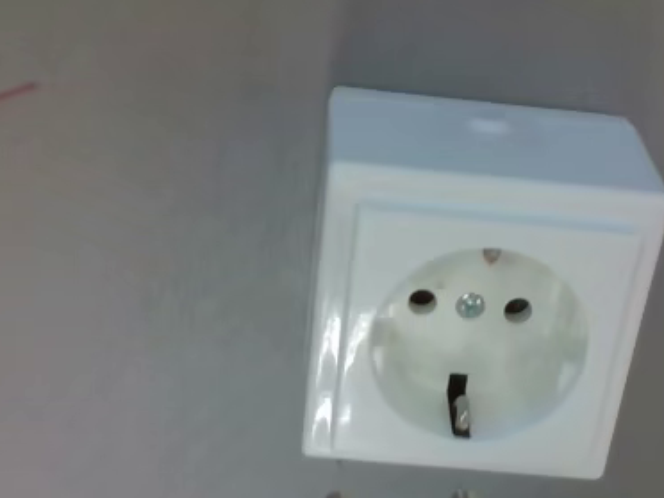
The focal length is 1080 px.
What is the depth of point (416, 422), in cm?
20.7
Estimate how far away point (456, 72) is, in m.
0.231
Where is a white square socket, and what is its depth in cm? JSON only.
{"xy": [489, 243], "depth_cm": 19.0}
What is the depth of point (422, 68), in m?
0.231
